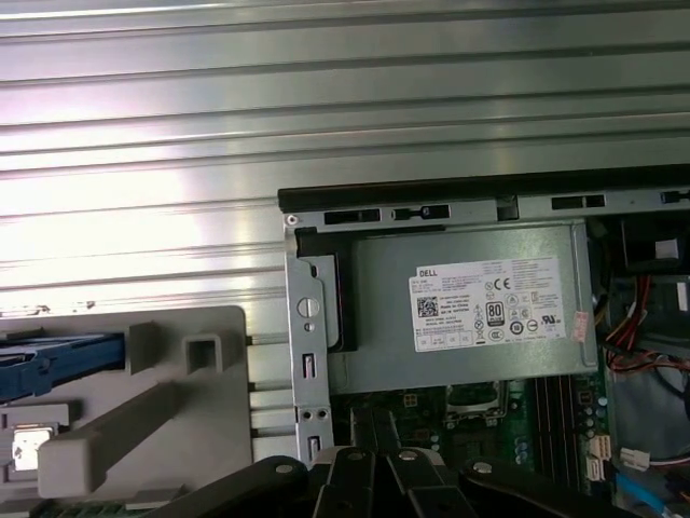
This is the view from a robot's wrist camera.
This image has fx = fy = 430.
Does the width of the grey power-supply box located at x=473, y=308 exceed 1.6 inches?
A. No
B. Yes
B
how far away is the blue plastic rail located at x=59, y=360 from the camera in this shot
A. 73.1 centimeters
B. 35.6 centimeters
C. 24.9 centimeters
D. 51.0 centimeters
C
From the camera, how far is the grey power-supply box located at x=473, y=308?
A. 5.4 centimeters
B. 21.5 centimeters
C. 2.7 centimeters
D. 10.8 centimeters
B
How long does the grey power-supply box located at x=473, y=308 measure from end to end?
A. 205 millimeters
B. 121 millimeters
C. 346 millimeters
B
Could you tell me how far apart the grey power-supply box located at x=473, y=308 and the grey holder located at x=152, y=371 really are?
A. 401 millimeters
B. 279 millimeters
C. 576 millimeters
B
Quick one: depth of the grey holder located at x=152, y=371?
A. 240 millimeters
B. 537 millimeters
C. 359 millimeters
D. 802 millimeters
C
